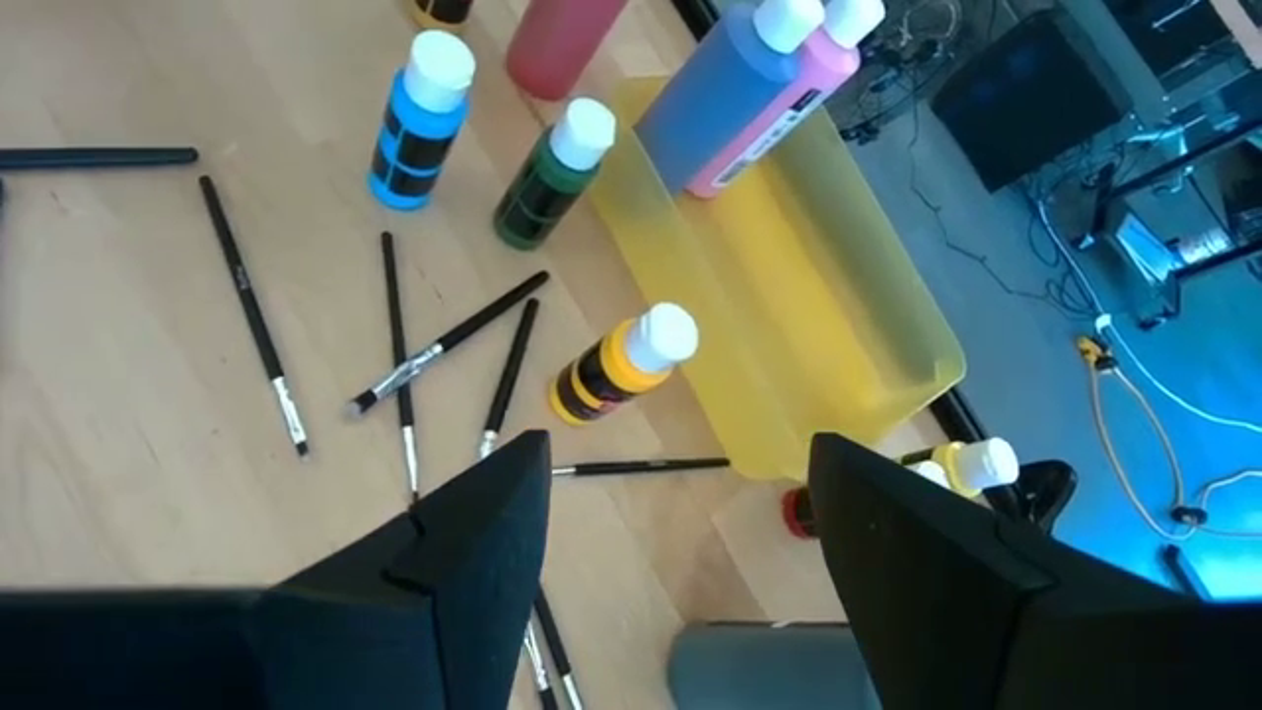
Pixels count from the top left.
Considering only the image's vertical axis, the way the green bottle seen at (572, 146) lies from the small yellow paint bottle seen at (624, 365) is up.
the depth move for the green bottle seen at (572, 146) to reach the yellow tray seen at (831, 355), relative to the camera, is farther
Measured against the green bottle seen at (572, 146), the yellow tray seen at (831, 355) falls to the right in the image.
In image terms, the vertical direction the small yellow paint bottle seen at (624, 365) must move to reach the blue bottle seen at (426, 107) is up.
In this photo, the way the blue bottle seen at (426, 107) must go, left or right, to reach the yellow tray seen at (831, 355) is right.
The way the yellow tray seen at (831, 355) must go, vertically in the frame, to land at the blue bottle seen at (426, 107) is up.
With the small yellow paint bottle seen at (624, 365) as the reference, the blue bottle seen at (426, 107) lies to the left in the picture.
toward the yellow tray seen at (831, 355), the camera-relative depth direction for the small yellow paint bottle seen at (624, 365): farther
